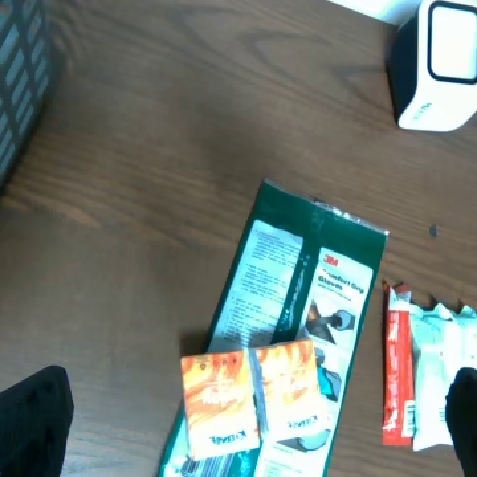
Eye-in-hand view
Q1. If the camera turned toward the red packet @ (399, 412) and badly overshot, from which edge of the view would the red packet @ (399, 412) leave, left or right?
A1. Left.

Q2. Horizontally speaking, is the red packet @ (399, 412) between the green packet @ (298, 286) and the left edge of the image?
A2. No.

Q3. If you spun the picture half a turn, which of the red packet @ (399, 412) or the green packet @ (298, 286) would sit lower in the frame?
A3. The green packet.

